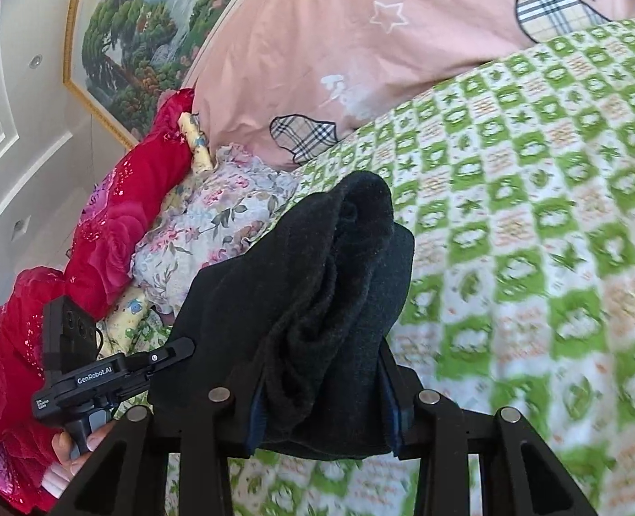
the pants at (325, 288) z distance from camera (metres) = 0.107
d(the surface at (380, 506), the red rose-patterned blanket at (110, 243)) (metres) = 0.638
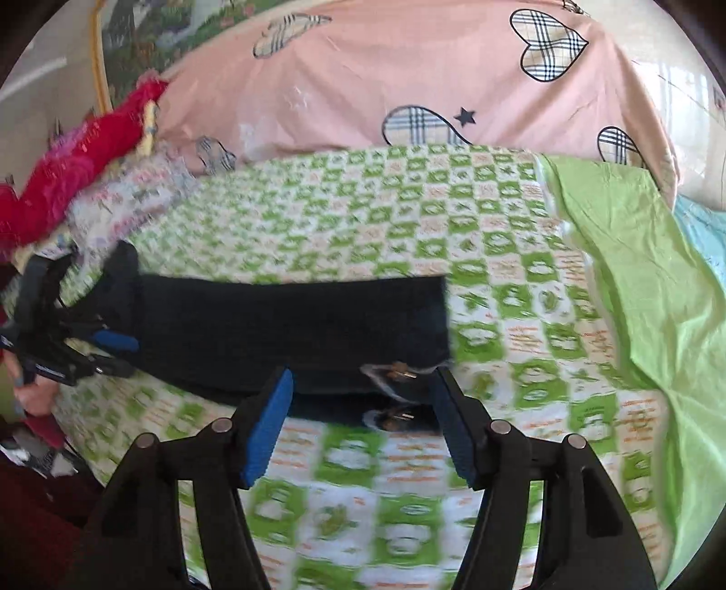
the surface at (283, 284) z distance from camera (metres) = 0.310
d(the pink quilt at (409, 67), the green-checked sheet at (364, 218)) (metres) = 0.355
